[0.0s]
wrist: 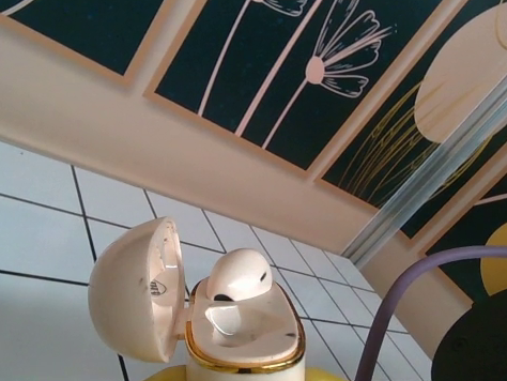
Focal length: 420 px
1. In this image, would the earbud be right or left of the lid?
right
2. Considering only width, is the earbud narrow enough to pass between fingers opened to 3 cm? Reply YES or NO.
YES
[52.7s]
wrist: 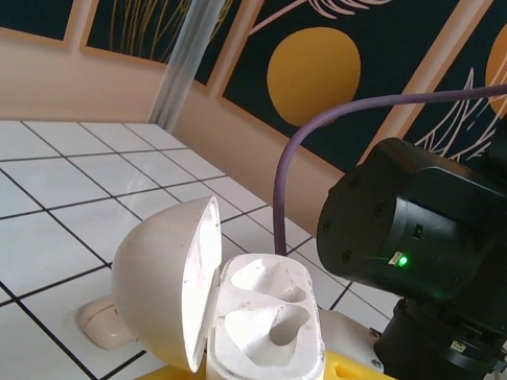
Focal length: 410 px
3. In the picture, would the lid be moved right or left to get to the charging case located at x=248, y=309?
right
